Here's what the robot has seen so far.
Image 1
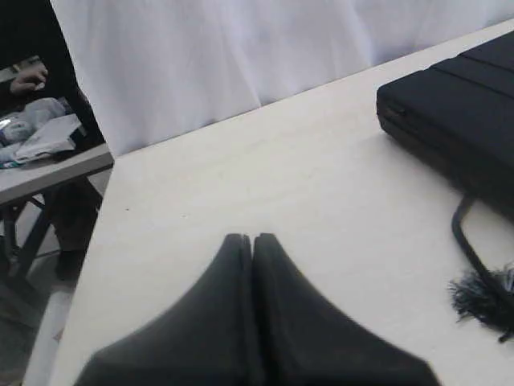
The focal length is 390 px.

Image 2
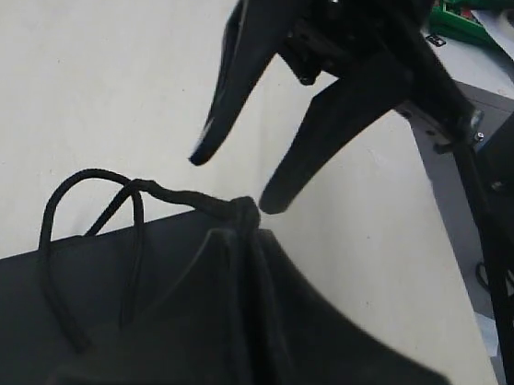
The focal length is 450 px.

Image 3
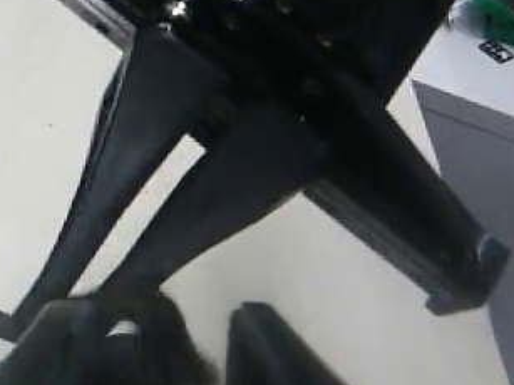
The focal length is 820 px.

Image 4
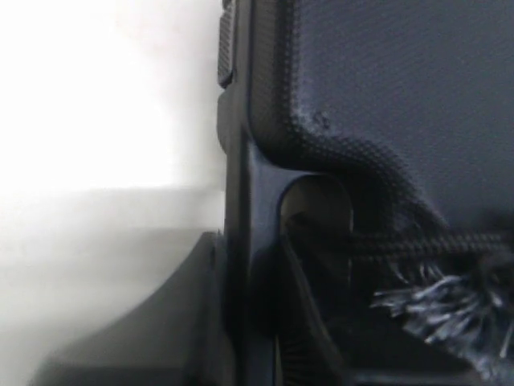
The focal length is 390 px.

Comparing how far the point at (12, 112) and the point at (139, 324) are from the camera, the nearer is the point at (139, 324).
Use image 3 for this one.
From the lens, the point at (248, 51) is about two hundred eight millimetres away.
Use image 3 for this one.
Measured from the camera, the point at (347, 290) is five hundred five millimetres away.
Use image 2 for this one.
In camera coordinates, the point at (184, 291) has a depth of eighty-four millimetres.
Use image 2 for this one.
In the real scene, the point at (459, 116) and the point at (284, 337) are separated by one hundred thirty-four millimetres, point to point.
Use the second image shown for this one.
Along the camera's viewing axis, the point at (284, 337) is sixty-eight millimetres out.
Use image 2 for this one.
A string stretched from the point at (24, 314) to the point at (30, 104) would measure two hundred fifty-eight millimetres.
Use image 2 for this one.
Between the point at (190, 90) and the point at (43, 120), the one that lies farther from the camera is the point at (190, 90).
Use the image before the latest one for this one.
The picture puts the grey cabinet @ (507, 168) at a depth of one thousand twenty-one millimetres.
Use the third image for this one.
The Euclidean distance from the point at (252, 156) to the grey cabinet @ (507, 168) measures eight hundred seventy-five millimetres.
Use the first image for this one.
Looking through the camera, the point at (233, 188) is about five hundred millimetres away.
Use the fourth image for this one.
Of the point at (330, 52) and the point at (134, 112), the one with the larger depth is the point at (134, 112).
